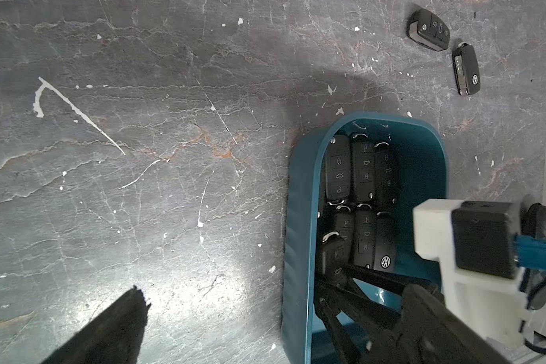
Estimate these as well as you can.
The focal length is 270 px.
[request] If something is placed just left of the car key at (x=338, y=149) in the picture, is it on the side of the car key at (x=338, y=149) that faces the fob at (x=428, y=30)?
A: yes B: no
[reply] B
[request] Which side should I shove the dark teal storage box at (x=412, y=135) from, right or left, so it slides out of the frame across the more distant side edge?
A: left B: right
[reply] B
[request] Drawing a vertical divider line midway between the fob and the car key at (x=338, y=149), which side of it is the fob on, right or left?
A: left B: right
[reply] B
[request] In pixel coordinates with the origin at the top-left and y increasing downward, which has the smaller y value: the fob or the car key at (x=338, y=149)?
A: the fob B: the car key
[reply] A
